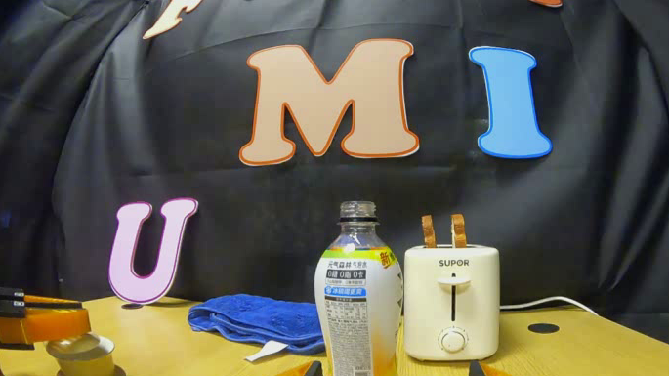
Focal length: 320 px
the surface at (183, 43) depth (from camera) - 50.4 cm.
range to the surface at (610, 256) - 22.7 cm.
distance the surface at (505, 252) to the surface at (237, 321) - 27.8 cm.
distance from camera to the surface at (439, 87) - 33.6 cm.
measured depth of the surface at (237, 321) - 25.5 cm.
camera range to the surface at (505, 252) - 28.1 cm.
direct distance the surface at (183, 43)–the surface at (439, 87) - 49.6 cm.
